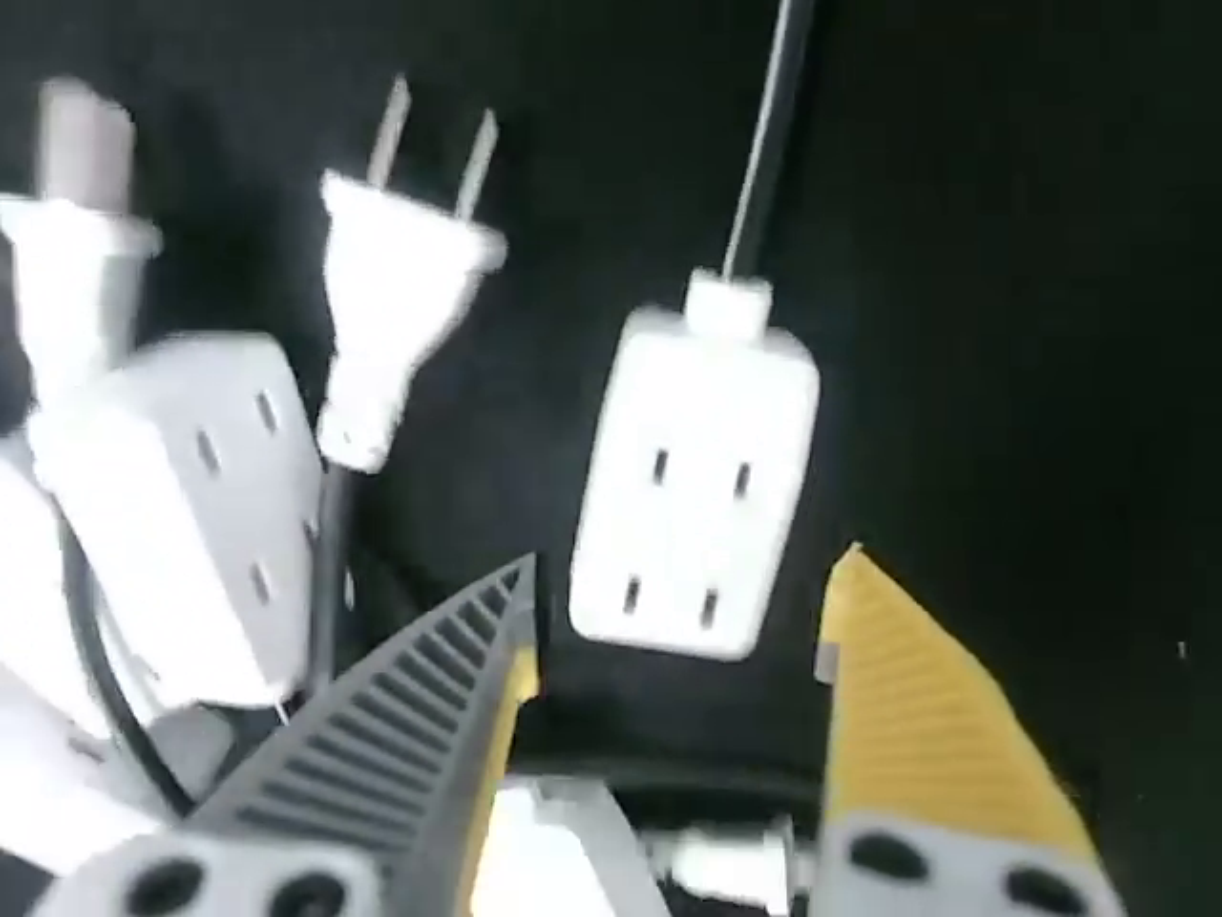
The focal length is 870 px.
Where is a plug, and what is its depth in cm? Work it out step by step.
Location: (707, 425)
Opposite edges: (663, 650), (733, 281)
Span in the image = √((733 − 663)² + (650 − 281)²) = 376 px
Real span ≈ 5.5 cm
Depth = focal length × real span / span in the image = 870 × 5.5 / 376 = 12.7 cm
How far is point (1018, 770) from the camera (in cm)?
8.1
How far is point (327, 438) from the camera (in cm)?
12.3
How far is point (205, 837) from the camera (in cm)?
7.3
